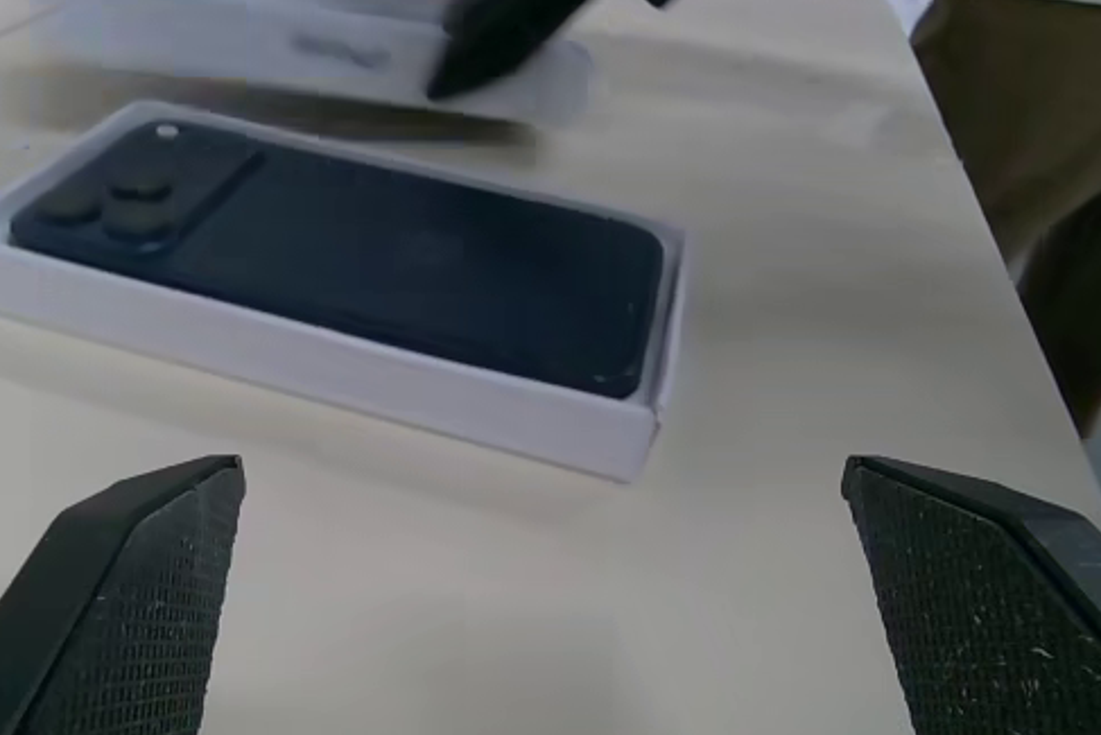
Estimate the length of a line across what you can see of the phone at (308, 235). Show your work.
Real size ~ 14.8 cm
Endpoints: (66, 178), (651, 316)
Size in pixels = sqrt((651 - 66)**2 + (316 - 178)**2) = 601 px
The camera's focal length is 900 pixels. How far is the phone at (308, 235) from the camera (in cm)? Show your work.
Distance from the camera = focal length * real size / size in pixels = 900 * 14.8 / 601 = 22.2 cm
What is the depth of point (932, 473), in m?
0.089
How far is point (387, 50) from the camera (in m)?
0.285
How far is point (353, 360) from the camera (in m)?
0.195
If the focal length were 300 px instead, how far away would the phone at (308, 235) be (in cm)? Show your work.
Distance from the camera = focal length * real size / size in pixels = 300 * 14.8 / 601 = 7.4 cm
